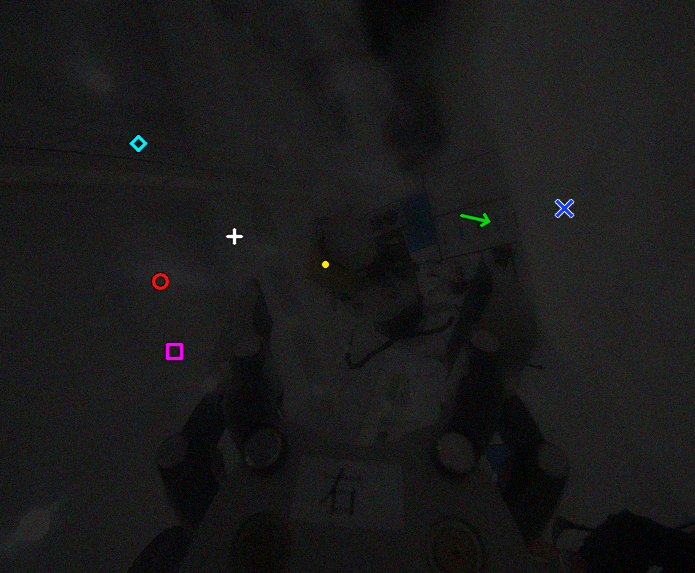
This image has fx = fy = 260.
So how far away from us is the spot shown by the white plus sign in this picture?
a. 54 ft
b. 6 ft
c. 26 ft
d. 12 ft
d
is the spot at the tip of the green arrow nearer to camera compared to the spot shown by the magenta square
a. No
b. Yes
b
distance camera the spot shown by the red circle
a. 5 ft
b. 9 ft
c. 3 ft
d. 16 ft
b
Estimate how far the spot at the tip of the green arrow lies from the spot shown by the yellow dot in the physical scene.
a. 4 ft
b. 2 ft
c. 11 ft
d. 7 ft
d
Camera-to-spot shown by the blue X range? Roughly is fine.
1 ft
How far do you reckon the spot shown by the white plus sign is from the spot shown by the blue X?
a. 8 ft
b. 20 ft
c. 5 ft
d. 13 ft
d
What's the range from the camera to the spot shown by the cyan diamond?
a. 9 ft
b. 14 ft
a
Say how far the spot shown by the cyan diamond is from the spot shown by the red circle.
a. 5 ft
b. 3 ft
a
